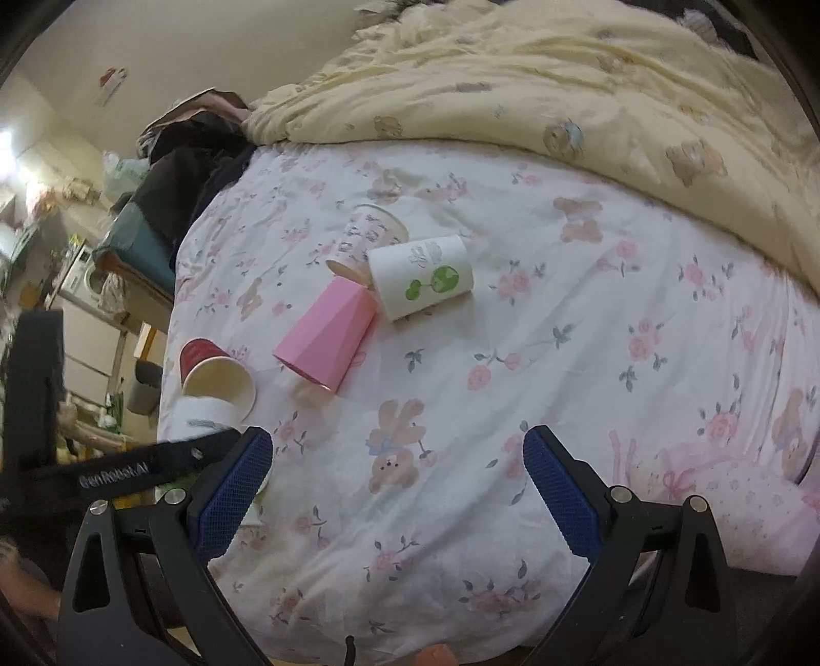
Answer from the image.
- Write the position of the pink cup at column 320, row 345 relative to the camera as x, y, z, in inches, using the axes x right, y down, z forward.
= -2.5, 0.1, 10.3
